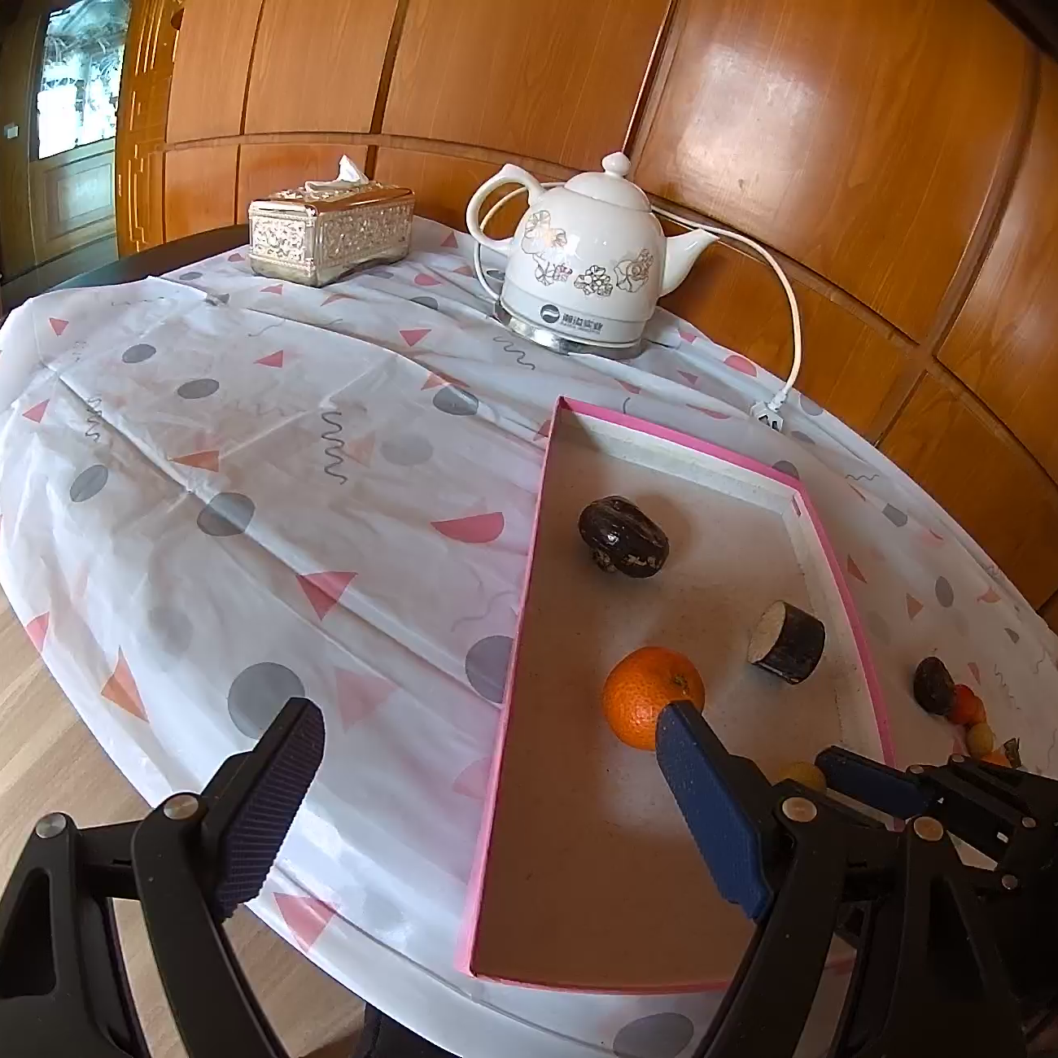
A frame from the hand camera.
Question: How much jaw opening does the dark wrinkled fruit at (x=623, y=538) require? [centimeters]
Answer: 4.6 cm

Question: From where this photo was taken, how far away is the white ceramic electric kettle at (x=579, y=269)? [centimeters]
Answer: It's 36.4 cm away.

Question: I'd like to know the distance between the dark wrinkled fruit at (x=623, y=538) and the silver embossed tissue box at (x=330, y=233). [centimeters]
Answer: Around 43.6 cm, point to point.

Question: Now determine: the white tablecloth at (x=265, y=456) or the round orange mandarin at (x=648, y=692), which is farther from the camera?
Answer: Looks like the white tablecloth.

